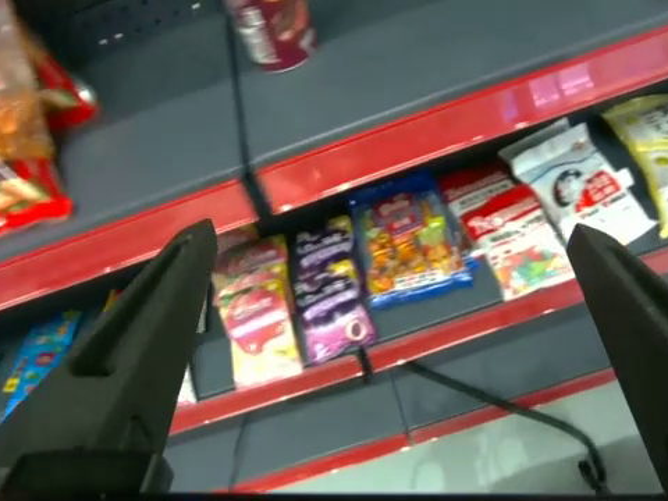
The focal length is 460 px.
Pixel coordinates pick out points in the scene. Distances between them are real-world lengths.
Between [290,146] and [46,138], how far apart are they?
0.251 meters

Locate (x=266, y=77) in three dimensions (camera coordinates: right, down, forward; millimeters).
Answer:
(-65, -168, 456)

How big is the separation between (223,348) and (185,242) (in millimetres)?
702

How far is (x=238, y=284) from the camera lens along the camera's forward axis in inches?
31.48

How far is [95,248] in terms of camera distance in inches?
16.08

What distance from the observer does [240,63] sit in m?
0.487

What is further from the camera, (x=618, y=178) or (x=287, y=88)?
(x=618, y=178)

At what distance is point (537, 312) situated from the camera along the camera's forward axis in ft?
2.264

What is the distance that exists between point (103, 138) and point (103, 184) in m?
0.075

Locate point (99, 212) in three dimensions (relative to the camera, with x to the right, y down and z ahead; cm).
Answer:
(-20.1, -3.2, 40.9)

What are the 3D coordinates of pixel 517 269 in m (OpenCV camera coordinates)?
(0.280, 0.030, 0.688)

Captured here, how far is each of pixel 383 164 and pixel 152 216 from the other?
0.649 ft

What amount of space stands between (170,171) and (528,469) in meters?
0.962

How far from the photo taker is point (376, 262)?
74.6 centimetres

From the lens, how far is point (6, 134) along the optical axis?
42.0cm

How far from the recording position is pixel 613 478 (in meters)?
0.925

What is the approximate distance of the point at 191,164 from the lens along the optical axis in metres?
0.411

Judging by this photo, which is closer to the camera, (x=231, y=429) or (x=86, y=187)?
(x=86, y=187)

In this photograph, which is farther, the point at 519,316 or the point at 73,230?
the point at 519,316

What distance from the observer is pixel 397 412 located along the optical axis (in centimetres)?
101.3

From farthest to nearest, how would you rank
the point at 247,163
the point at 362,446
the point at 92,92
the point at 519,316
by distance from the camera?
the point at 362,446 → the point at 519,316 → the point at 92,92 → the point at 247,163

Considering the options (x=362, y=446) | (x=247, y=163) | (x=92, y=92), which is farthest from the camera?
(x=362, y=446)

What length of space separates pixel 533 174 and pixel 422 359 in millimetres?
511
